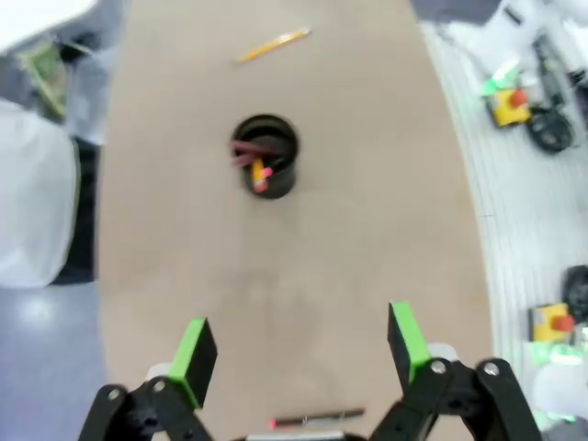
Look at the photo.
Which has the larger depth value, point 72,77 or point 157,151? Point 72,77.
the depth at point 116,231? 0.453m.
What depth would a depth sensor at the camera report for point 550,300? 0.593m.
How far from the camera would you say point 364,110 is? 0.507m.
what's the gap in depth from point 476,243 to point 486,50 0.162m.
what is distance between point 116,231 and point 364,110 0.431m.
